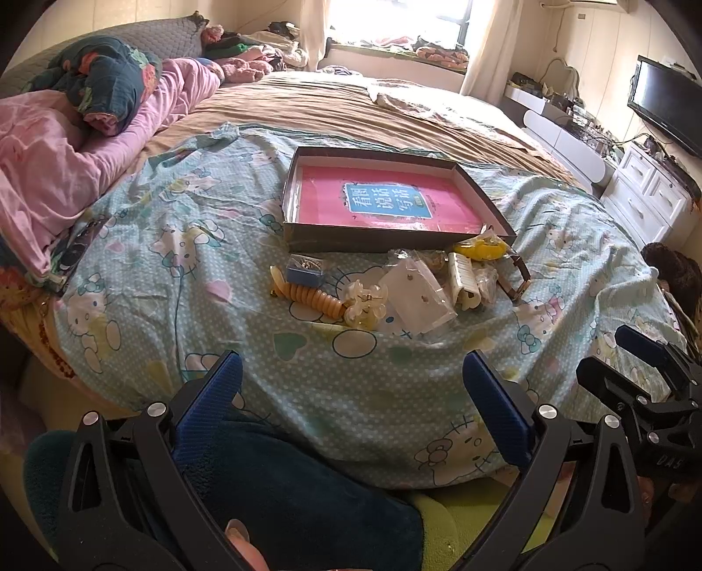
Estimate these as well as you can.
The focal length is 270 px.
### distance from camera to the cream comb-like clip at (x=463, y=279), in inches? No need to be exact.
Roughly 10 inches.

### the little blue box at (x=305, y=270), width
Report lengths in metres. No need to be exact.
About 0.03 metres, judging by the image.

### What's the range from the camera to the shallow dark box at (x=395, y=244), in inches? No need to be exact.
12 inches or so.

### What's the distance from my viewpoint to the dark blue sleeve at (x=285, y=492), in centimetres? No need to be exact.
The depth is 14 centimetres.

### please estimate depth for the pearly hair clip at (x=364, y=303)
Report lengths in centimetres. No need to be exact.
Roughly 23 centimetres from the viewpoint.

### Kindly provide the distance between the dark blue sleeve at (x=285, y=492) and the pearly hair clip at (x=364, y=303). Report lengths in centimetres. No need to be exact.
Looks like 17 centimetres.

